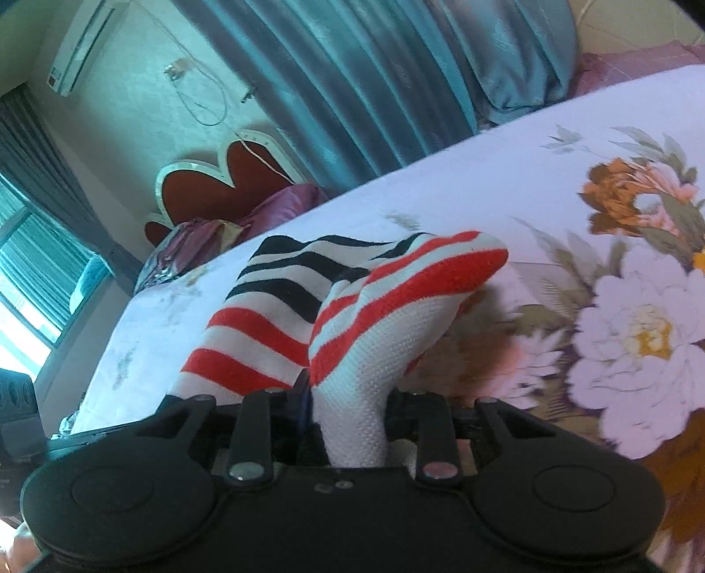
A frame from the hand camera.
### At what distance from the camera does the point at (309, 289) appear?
The photo places the point at (309, 289) at a depth of 209 millimetres.

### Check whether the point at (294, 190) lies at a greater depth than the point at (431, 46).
Yes.

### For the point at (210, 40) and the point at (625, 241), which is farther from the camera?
As for the point at (210, 40) and the point at (625, 241), the farther away is the point at (210, 40).

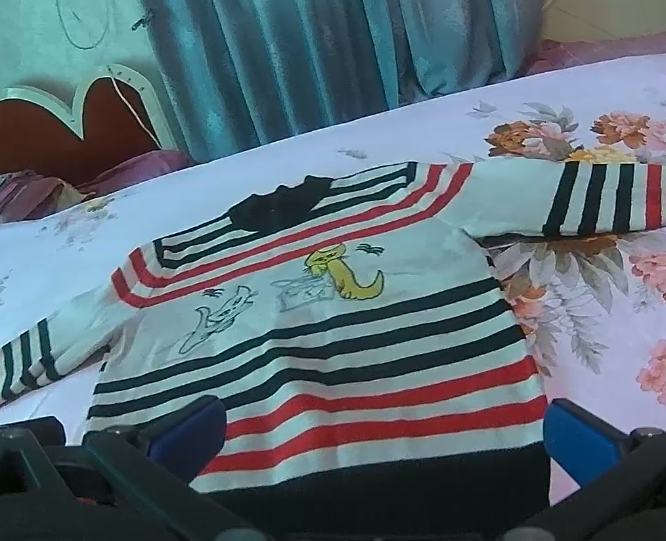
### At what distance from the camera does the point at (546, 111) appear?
The photo places the point at (546, 111) at a depth of 698 millimetres.

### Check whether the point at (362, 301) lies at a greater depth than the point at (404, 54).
No.

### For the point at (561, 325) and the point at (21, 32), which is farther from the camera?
As for the point at (561, 325) and the point at (21, 32), the farther away is the point at (21, 32).

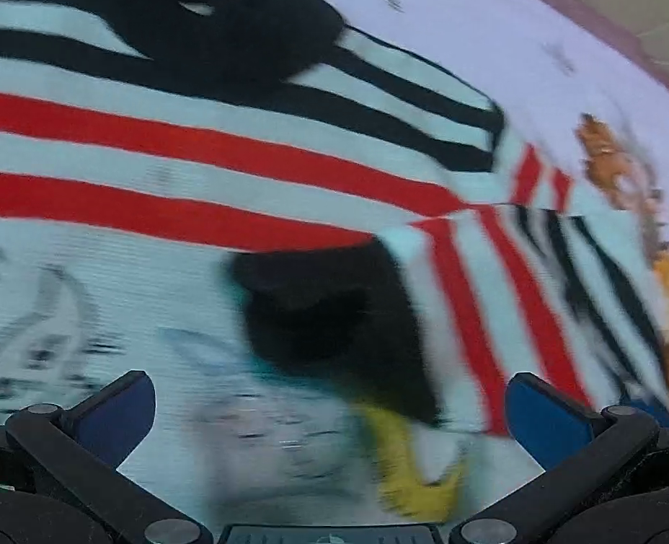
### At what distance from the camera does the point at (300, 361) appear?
The photo places the point at (300, 361) at a depth of 192 millimetres.

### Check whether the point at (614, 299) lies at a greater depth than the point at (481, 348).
Yes.

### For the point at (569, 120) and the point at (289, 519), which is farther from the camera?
As for the point at (569, 120) and the point at (289, 519), the farther away is the point at (569, 120).

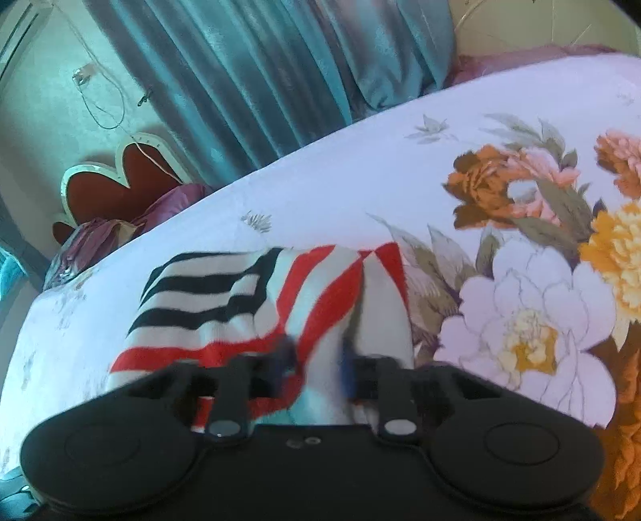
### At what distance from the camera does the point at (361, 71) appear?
The photo places the point at (361, 71) at a depth of 1041 millimetres.

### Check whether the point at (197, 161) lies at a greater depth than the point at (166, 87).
Yes.

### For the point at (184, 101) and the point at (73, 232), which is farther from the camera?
As for the point at (184, 101) and the point at (73, 232), the farther away is the point at (73, 232).

